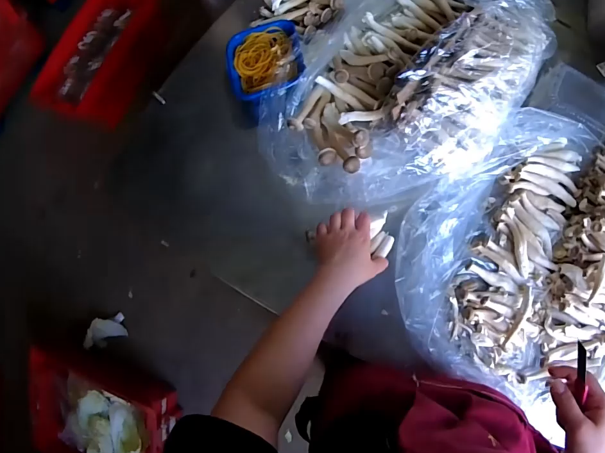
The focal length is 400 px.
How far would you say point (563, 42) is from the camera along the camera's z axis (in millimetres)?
650

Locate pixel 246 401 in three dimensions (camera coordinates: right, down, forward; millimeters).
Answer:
(-67, 168, 367)

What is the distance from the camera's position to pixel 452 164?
572 millimetres

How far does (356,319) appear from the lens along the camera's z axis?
1.986ft

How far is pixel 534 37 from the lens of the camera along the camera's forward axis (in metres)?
0.508

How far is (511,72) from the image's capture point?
1.636 feet

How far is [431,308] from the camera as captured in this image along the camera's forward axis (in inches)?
21.53

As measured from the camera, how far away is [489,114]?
0.524 meters

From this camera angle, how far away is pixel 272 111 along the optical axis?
611 millimetres

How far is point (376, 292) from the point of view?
60.1 cm
